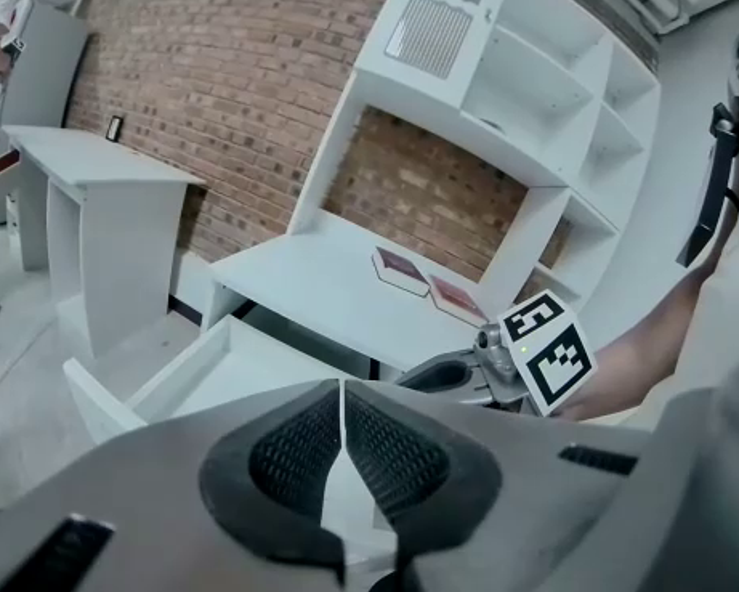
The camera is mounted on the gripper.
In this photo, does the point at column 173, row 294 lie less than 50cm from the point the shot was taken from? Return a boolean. False
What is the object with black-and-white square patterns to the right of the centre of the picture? It is a white panel bearing printed square fiducial markers, attached to another gripper-like device.
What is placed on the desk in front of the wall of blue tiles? The wall is made of reddish-brown brick rather than blue tiles, and two flat, dark reddish items lie on the desk in front of it.
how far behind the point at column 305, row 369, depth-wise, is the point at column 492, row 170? 35.7cm.
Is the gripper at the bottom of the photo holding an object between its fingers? No, the tips of the gripper's fingers are closed together and no object is visibly held between them.
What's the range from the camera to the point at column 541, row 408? 16.5cm.
